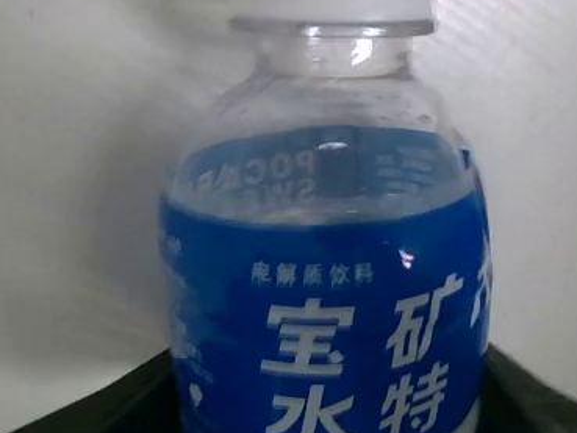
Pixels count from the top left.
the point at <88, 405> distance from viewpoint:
101 mm.
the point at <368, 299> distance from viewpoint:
91 mm.
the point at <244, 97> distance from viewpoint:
121 mm.
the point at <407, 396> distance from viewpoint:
97 mm.
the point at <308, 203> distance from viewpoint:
92 mm.
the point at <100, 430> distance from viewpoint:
91 mm.
